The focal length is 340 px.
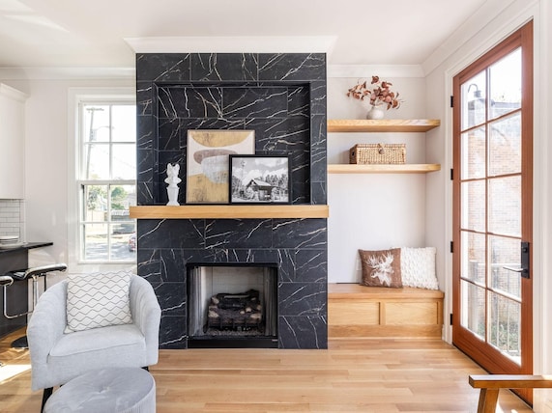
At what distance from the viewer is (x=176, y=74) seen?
9.95 ft

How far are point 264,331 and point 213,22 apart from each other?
269cm

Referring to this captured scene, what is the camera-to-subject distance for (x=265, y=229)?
121 inches

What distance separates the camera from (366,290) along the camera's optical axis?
10.8 ft

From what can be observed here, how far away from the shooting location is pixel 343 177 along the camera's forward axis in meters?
3.60

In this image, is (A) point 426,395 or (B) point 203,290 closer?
(A) point 426,395

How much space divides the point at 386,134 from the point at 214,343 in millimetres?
2648

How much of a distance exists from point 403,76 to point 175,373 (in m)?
3.50

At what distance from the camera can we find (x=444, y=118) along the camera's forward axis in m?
3.22

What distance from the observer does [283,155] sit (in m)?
3.13

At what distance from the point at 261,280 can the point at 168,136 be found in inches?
63.6

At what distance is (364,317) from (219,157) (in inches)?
79.0

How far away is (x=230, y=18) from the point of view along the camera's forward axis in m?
2.65

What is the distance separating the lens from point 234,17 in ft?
8.67

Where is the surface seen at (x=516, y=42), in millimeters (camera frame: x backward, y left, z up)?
(-2305, -1591, 1084)

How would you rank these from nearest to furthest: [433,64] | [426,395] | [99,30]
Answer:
[426,395] < [99,30] < [433,64]

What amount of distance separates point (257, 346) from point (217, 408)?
0.92 metres

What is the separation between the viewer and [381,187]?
360 centimetres

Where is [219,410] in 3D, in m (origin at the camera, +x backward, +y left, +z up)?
(-2.13, 0.35, -1.26)

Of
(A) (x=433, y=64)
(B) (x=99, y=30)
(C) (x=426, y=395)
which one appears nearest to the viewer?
(C) (x=426, y=395)

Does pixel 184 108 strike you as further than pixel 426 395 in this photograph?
Yes

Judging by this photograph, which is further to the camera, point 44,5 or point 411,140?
point 411,140

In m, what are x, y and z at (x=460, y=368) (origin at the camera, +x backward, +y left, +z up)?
(-2.71, -1.44, -1.26)
